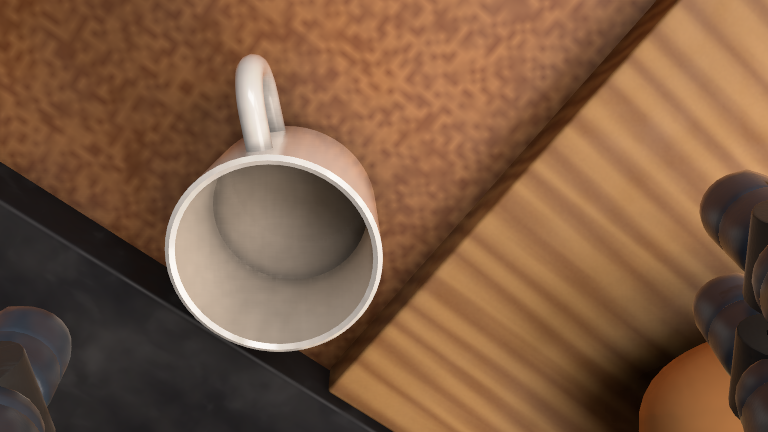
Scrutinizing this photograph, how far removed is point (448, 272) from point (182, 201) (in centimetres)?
13.4

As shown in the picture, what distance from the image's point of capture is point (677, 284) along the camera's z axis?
31.0 cm

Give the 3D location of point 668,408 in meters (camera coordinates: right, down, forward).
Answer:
(0.120, 0.081, 0.255)

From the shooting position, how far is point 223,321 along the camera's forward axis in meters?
0.267

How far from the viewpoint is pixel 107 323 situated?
0.299 metres

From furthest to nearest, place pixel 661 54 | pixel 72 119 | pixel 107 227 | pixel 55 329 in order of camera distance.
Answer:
pixel 107 227 > pixel 72 119 > pixel 661 54 > pixel 55 329

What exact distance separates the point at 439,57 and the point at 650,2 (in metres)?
0.101

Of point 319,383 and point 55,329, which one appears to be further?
point 319,383

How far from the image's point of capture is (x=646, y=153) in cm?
28.5

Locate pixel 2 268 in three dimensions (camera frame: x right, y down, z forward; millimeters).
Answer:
(-181, 25, 287)

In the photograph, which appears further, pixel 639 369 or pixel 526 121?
pixel 639 369

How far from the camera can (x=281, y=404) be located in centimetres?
32.0

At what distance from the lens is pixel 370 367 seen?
1.058ft

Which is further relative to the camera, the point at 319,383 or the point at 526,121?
the point at 319,383

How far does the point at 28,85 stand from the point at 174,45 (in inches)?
2.88

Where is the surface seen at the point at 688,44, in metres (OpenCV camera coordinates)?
(0.135, -0.076, 0.268)

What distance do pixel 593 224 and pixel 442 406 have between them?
12.8 centimetres

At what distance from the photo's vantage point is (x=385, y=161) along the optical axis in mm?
305

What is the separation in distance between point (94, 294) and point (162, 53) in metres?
0.121

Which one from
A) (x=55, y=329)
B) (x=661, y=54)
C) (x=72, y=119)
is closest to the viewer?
(x=55, y=329)

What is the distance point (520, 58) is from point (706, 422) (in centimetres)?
17.7

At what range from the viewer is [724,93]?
27.6 cm

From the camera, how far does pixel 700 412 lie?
0.245 meters
